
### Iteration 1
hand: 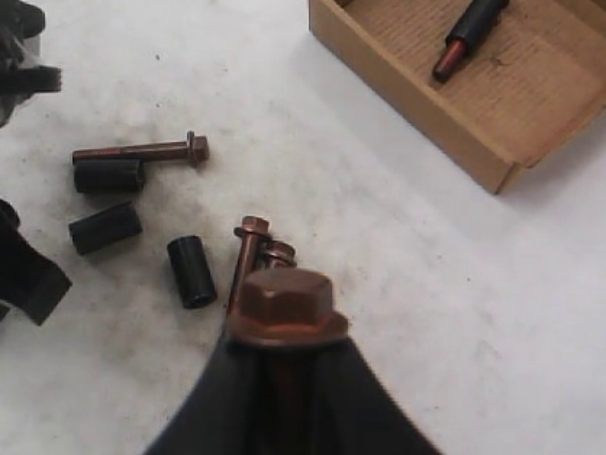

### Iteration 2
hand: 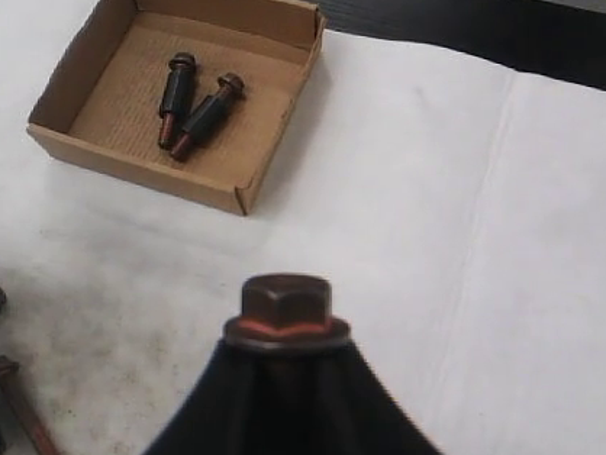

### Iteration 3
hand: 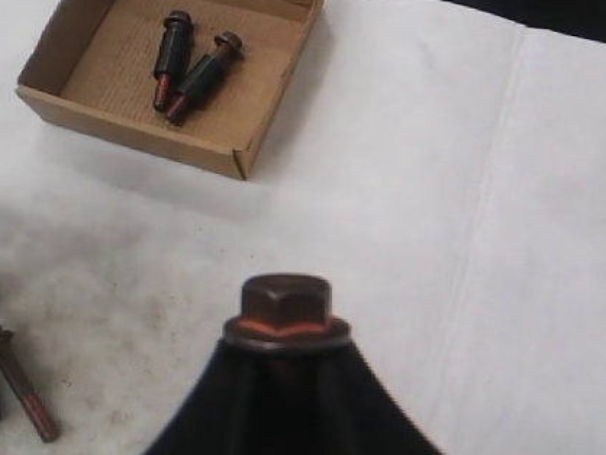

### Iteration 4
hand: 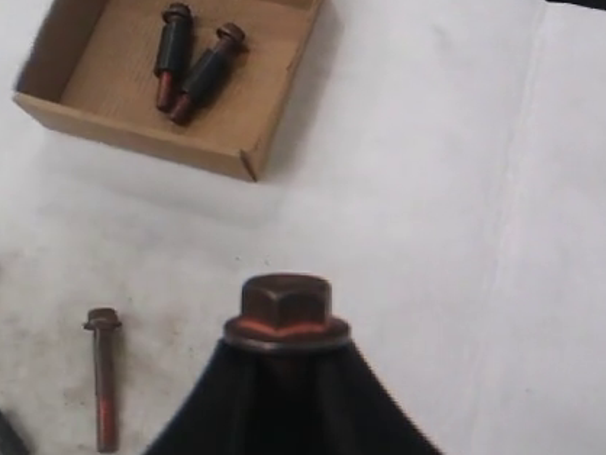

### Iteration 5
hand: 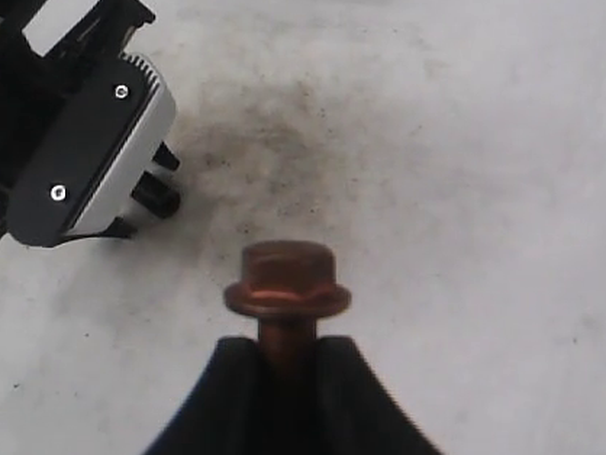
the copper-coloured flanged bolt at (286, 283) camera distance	11 centimeters
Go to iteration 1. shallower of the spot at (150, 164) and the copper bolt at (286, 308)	The copper bolt at (286, 308)
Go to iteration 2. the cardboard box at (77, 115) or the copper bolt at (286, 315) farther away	The cardboard box
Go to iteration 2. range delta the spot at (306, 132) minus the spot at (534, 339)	7 centimeters
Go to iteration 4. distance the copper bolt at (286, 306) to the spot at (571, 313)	31 centimeters
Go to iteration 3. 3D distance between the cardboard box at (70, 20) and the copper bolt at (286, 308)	42 centimeters
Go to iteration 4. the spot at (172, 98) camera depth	45 centimeters
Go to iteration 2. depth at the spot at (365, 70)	51 centimeters
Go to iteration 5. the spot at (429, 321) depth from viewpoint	34 centimeters
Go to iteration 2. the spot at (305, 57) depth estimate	52 centimeters
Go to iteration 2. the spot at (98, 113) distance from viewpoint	51 centimeters
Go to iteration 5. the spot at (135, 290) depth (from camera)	40 centimeters
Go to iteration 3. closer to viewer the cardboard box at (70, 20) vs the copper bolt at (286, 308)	The copper bolt
